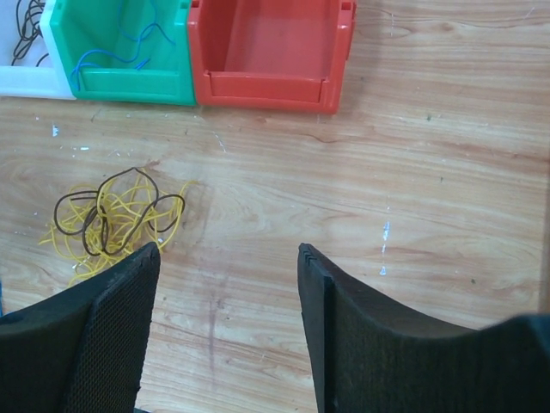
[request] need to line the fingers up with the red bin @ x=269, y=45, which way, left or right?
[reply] Right
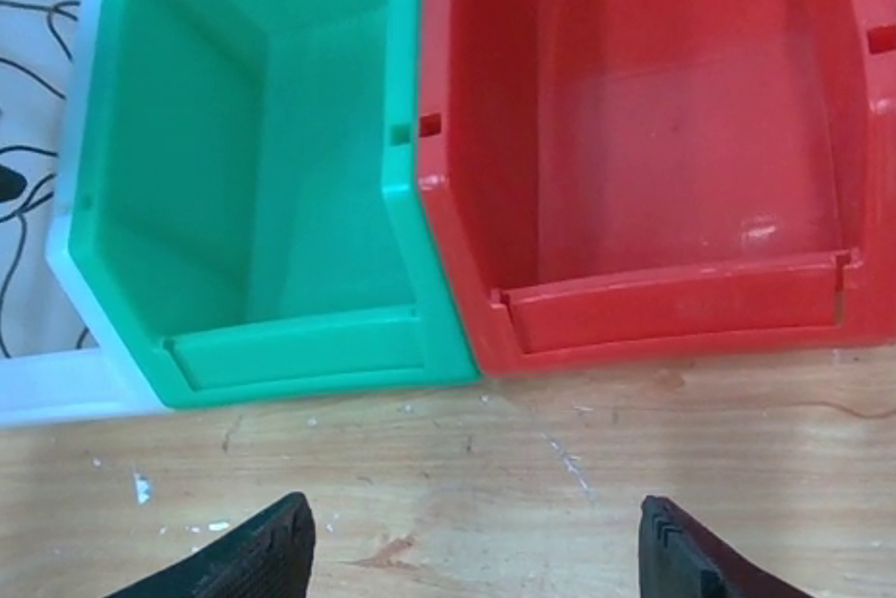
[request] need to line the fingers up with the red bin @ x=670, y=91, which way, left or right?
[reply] Right
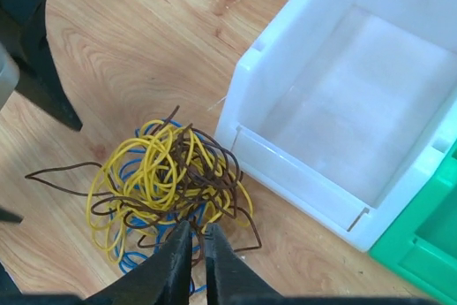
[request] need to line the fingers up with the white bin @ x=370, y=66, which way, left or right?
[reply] Right
